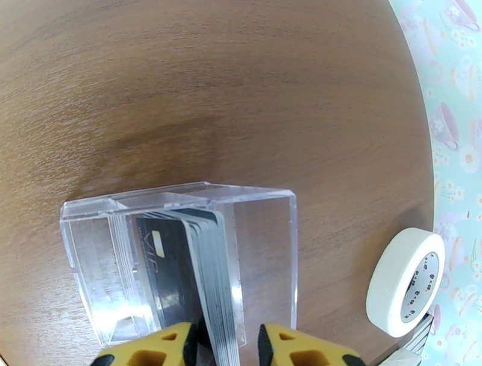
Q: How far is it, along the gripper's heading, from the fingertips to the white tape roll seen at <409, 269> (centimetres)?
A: 7.3
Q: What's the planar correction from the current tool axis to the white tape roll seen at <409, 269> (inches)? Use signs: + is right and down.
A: (6.1, 2.1)
